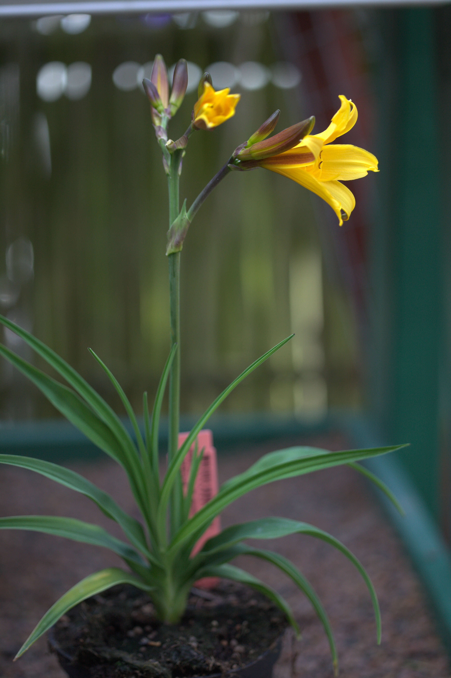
- width across the open yellow bloom at x=326, y=163: 57 mm
- the cluster of buds at x=269, y=145 span across: 20 mm
- distant one of the yellow petal at x=321, y=189, the plastic plant tag at x=202, y=489: the plastic plant tag
- estimated depth of the open yellow bloom at x=326, y=163: 494 mm
- the plastic plant tag at x=202, y=489 ↔ the green strap-like leaf at x=265, y=479 distance: 98 mm
